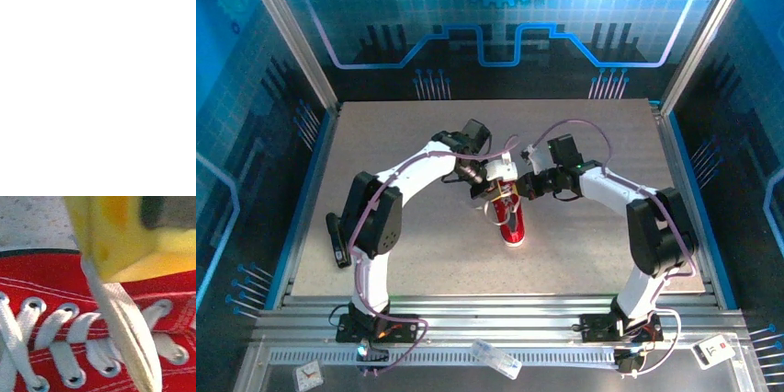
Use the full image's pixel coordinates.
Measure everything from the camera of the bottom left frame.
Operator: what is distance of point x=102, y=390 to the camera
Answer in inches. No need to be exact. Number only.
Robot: 5
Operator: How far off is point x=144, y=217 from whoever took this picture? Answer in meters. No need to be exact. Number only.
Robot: 0.05
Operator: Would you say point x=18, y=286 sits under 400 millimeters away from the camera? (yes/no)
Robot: yes
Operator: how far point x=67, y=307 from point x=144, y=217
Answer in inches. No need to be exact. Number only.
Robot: 4
